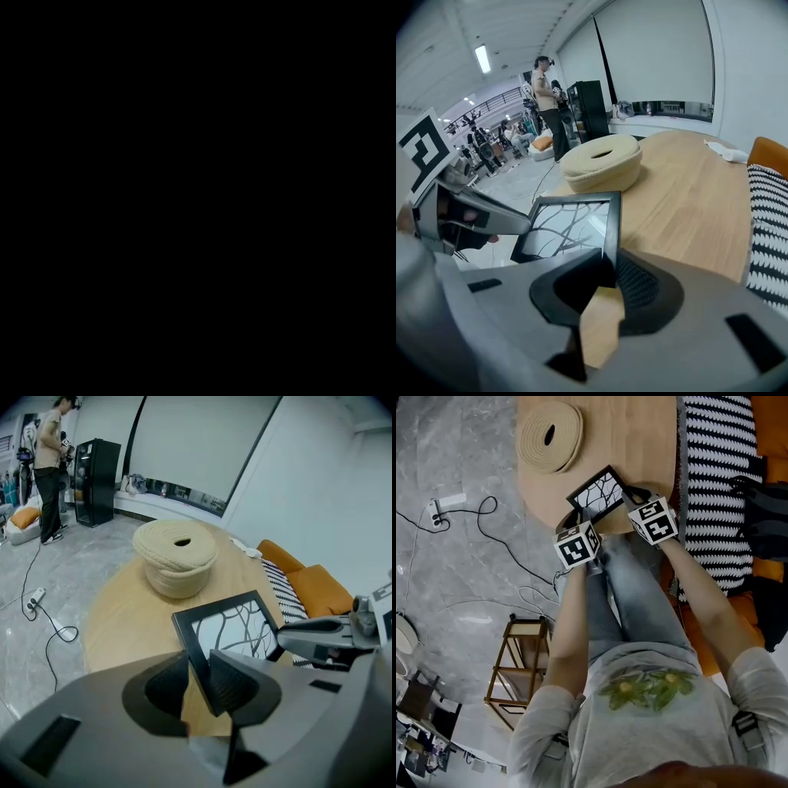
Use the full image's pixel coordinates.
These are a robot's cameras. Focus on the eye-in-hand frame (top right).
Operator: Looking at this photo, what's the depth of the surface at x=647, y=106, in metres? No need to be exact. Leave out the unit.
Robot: 1.32
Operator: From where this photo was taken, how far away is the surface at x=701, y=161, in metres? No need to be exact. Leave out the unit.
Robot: 0.28
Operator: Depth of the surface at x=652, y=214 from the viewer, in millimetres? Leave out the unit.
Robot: 213
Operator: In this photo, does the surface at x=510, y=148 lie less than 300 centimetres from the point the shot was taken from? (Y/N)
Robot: N
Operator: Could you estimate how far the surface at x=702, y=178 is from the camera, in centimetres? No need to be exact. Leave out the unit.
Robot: 23
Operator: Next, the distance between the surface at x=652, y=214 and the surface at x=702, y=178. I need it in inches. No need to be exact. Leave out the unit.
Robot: 8
